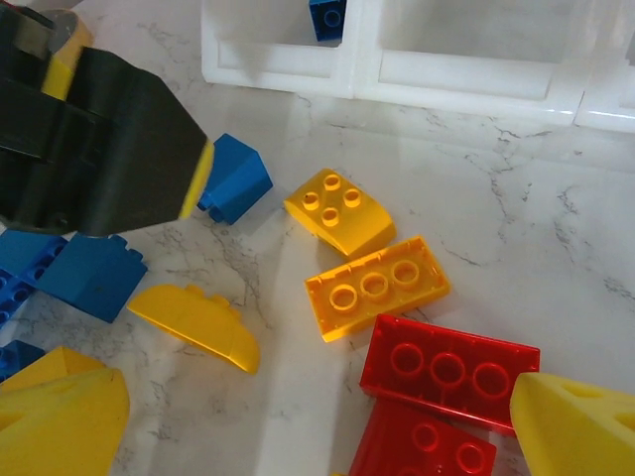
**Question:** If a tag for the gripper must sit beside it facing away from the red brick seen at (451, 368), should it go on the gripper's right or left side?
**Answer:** left

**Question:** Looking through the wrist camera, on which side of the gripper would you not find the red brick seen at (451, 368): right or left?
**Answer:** left

